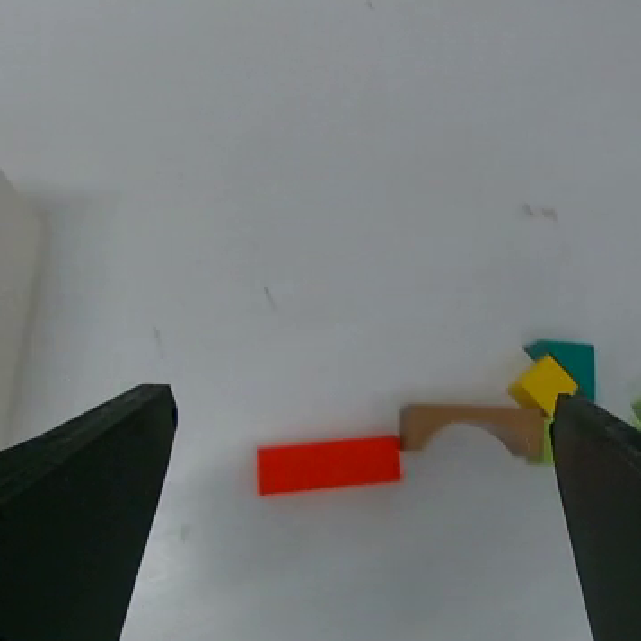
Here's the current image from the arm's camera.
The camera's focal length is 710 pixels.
### Nudge the red bar block near (372, 458) a little rightward in the picture: are the yellow cube near (548, 381) and the red bar block near (372, 458) then further apart or closer together?
Closer together

### Loading items starting from the right side of the image, is the yellow cube near (548, 381) loaded before or after the red bar block near (372, 458)?
Before

